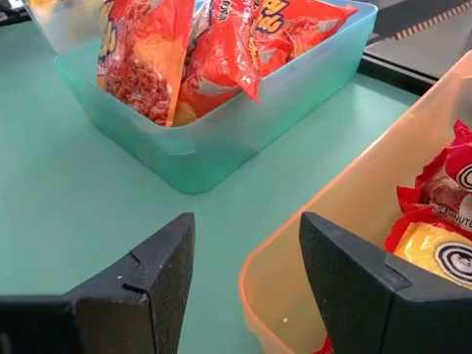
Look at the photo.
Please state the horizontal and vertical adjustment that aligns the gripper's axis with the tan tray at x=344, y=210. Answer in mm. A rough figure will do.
right 55, down 23
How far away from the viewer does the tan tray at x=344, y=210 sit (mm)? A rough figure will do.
175
